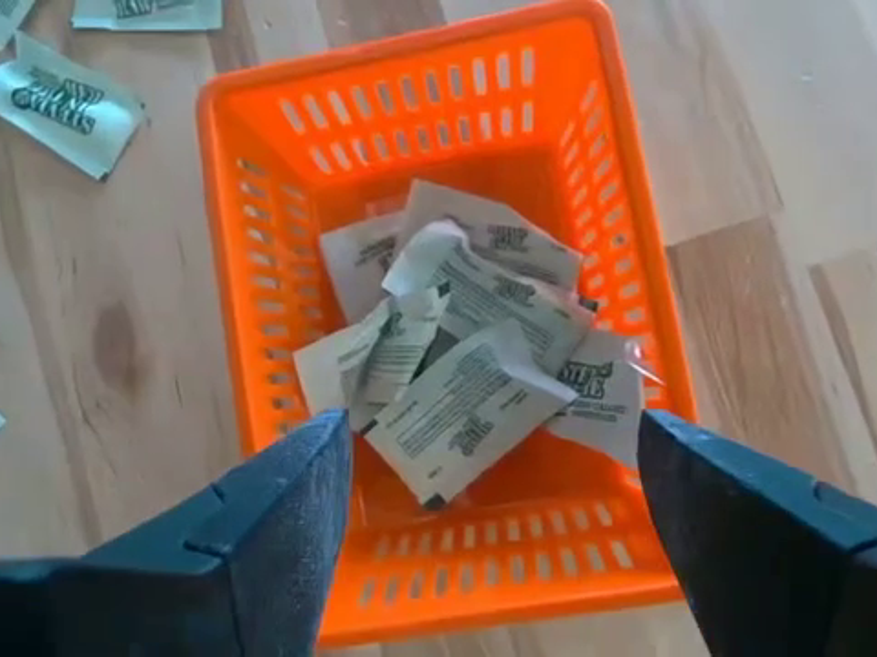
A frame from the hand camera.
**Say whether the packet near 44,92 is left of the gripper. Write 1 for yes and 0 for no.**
1

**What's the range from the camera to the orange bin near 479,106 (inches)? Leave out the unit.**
7.2

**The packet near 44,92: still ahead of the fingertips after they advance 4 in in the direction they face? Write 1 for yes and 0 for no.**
1

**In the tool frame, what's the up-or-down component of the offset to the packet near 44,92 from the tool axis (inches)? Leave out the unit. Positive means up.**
+2.5

